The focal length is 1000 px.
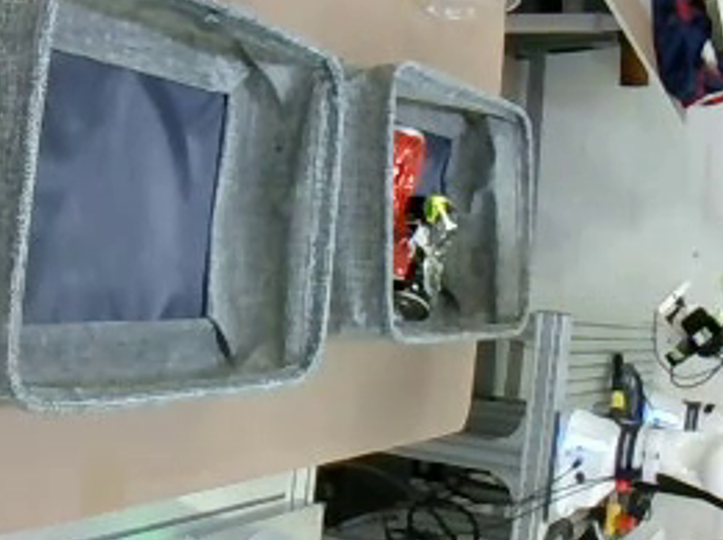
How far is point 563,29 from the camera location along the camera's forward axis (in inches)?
122.83

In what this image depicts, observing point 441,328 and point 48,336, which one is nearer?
point 48,336

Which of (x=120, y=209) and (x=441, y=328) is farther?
(x=441, y=328)

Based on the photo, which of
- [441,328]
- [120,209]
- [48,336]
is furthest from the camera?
[441,328]

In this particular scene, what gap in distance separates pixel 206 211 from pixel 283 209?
54 mm

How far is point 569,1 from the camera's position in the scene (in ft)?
10.987

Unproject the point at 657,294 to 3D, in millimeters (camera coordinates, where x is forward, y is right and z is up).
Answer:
(3577, 1086, -85)

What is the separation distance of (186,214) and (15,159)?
22.8 cm

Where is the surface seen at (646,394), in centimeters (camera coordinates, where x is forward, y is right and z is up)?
(254.3, 74.8, -31.6)

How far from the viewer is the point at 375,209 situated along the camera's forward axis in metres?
0.757

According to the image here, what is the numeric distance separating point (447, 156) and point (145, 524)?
0.460 m

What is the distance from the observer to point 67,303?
1.851ft

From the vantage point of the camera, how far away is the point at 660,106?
357.0 cm

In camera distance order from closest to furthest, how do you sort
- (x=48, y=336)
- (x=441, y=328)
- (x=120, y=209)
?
(x=48, y=336) → (x=120, y=209) → (x=441, y=328)

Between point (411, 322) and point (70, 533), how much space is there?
343 millimetres

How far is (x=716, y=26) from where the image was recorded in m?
2.687

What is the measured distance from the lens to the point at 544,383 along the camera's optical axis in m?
2.025

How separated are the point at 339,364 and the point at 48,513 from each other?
341 mm

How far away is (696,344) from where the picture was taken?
73.99 inches

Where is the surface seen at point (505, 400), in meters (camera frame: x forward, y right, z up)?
(2.264, 0.331, -0.292)

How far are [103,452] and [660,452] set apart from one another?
5.659ft

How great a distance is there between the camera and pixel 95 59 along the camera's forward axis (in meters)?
0.561
